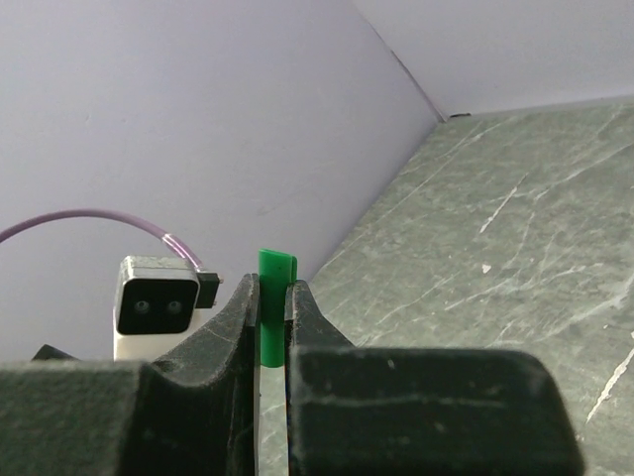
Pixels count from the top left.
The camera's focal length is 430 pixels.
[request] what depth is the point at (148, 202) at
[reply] 67.6 cm
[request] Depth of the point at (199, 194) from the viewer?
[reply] 70.7 cm
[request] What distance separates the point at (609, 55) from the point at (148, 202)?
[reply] 66.8 cm
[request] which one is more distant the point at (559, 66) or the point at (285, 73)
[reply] the point at (285, 73)
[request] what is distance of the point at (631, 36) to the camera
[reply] 50.5 cm
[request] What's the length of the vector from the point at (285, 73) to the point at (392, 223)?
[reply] 31.5 cm
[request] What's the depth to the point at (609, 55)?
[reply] 54.1 cm
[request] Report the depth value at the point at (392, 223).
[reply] 73.3 cm
